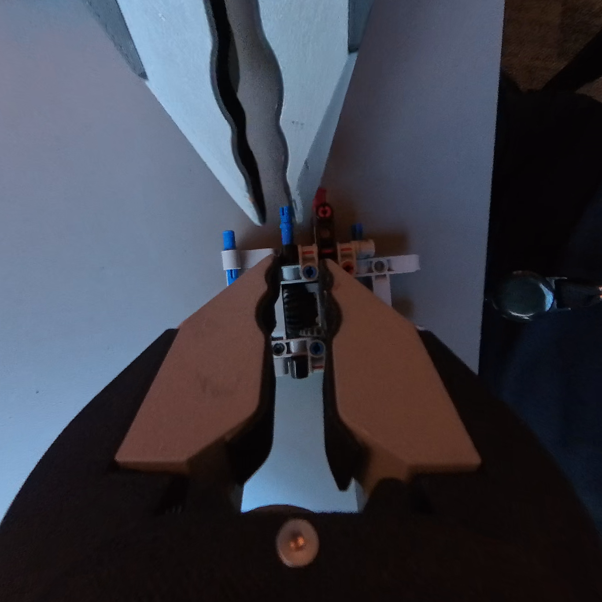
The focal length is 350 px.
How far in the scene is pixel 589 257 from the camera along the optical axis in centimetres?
20.0

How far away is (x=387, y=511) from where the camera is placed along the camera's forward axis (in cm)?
5.7

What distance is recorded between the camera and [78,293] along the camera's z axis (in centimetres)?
16.0

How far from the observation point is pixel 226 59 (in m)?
0.112

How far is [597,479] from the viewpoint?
0.719 feet

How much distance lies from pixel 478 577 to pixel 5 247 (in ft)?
0.643

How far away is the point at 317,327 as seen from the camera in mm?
154

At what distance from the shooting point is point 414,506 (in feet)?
0.207

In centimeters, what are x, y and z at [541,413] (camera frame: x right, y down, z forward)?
(15.6, 7.3, 23.2)

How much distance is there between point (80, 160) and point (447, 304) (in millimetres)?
186

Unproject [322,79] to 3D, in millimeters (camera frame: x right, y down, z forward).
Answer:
(6, -66, 105)

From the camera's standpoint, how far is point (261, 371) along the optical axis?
0.083 meters

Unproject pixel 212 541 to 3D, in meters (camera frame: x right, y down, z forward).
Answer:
(-0.012, 0.034, 0.050)

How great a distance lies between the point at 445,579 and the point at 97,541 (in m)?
0.050

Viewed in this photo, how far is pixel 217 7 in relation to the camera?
9.8 centimetres
